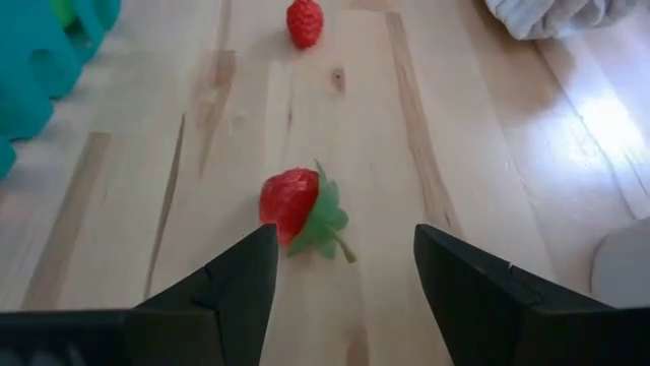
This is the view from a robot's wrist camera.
> How far apart are the fingertips and the red toy strawberry at pixel (299, 197)? Answer in mm. Answer in JSON.
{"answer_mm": 40}
> My fingers need to get to the red fruit at pixel (301, 19). Left or right, up or down, forward or back, by how much each? Answer in mm. Answer in JSON. Count right and up and forward as positive.
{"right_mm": -24, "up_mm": 77, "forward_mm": 123}
